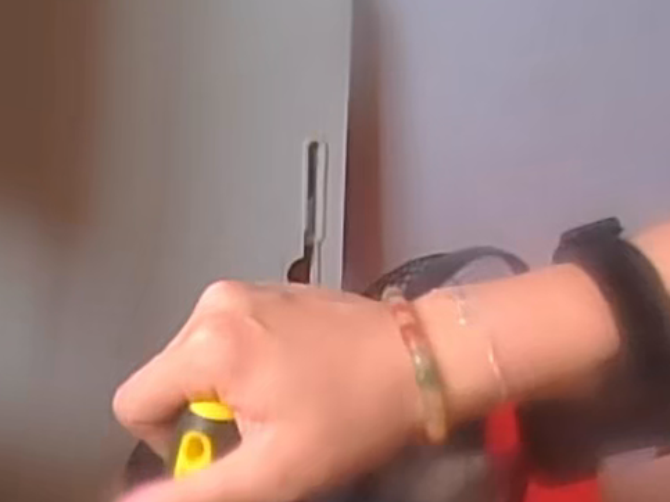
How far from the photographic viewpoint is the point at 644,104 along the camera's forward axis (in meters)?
0.774

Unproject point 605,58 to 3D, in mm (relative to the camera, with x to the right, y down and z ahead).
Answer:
(195, -139, 746)

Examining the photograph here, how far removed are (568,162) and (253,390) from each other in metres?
0.563

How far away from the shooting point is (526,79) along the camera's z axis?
778 mm

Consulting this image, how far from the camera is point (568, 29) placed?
725 millimetres

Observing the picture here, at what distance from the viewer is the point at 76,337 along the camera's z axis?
98.2cm

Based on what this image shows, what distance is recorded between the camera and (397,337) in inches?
13.63

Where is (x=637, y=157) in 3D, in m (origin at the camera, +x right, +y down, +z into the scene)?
(0.238, -0.074, 0.815)

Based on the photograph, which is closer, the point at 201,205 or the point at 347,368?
the point at 347,368

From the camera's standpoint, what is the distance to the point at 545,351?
0.346 m

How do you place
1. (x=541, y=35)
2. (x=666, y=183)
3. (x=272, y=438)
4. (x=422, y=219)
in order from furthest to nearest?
(x=422, y=219), (x=666, y=183), (x=541, y=35), (x=272, y=438)

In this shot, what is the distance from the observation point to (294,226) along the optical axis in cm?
100.9

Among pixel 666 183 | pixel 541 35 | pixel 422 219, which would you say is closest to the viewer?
pixel 541 35

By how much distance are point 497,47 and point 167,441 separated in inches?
19.61

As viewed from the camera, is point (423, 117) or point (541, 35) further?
point (423, 117)

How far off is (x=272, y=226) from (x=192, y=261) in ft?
0.297

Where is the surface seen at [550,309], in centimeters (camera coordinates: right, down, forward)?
(7.4, 2.1, 35.0)

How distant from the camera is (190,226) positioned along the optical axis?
0.982 m

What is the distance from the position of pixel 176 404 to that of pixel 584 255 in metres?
0.157

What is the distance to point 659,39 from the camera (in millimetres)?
725

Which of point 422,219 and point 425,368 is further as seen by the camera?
point 422,219

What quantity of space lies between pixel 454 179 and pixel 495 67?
0.132m

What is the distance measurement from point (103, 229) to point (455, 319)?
0.659 m
